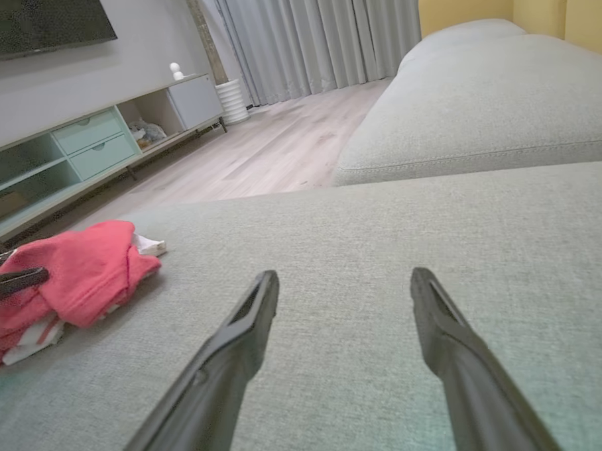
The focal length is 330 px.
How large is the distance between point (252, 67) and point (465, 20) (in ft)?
7.559

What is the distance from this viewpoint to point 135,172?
270.6cm

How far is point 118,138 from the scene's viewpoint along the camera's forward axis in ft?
7.278

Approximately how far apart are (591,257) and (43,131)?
2.331 meters

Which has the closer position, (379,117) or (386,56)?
(379,117)

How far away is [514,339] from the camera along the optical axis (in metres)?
0.132

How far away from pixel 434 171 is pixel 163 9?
3.337m

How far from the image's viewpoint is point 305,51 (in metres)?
3.533

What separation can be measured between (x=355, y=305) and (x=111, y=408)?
14.6cm

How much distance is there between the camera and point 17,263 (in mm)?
258

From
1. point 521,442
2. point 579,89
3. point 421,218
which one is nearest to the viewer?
point 521,442

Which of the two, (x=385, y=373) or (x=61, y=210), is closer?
(x=385, y=373)

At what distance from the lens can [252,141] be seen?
8.240 ft

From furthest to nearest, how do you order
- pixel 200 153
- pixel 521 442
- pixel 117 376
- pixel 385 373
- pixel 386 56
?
pixel 386 56
pixel 200 153
pixel 117 376
pixel 385 373
pixel 521 442

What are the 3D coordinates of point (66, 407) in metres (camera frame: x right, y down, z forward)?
(-0.137, 0.107, 0.196)

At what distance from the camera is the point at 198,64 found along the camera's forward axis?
3289mm

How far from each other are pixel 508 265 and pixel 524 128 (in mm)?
355

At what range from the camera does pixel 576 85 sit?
0.472m

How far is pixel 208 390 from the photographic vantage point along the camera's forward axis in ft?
0.223

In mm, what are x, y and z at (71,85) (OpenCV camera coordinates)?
(-1469, -899, 2322)

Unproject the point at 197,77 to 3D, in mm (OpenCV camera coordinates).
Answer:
(-814, -1174, 2814)

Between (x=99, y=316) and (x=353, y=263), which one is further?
(x=99, y=316)

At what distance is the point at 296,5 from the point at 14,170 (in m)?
2.757
